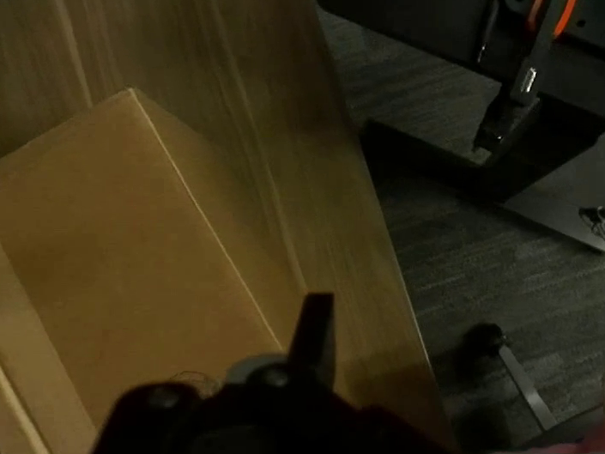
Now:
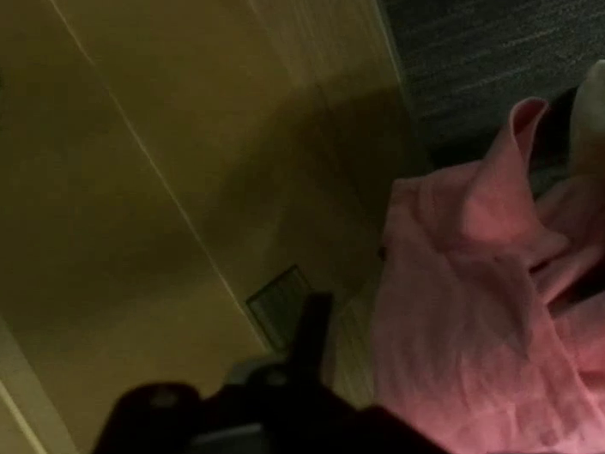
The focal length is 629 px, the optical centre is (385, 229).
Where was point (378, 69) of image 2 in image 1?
[412, 351]
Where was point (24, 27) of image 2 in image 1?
hidden
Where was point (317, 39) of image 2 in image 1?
[363, 326]
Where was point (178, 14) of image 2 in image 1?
hidden
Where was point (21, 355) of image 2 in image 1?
out of view
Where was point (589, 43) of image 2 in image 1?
[489, 287]
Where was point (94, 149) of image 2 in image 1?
out of view
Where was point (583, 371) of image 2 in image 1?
out of view
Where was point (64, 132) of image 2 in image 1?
hidden
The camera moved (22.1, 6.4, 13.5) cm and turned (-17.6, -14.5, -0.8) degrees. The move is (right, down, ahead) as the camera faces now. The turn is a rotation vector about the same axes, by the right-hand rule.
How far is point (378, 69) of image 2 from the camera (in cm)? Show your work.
In image 1: (412, 351)
Lens distortion: small
With the camera's turn undone = (412, 351) rotated by (17.6, 14.5, 0.8) degrees = (576, 157)
Shift in x = 576 - 378 = 198 px
Pixels from centre = 576 - 385 = 191 px
Depth = (focal length * move right - pixels from centre * move ahead) / shift = (629 * 22.1 - 191 * 13.5) / 198 = (13900.9 - 2578.5) / 198 = 11322.4 / 198 = 57.2 cm
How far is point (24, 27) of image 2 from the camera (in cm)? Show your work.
In image 1: hidden, so can't triangulate
Estimated depth: about 33.9 cm
